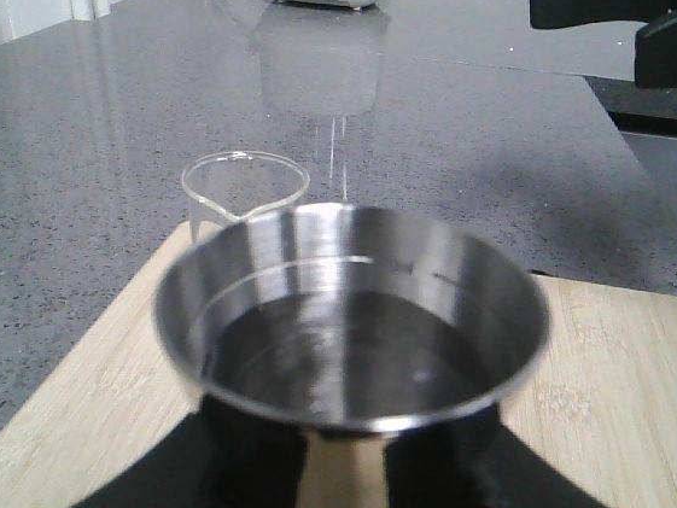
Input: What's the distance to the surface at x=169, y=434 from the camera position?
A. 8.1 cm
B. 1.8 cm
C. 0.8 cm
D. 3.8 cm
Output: A. 8.1 cm
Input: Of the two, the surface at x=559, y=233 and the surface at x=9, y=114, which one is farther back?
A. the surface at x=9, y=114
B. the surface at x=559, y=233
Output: A. the surface at x=9, y=114
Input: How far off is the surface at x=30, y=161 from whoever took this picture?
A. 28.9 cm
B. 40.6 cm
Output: B. 40.6 cm
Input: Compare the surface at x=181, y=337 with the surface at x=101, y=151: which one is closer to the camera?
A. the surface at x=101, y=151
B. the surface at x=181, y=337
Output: B. the surface at x=181, y=337
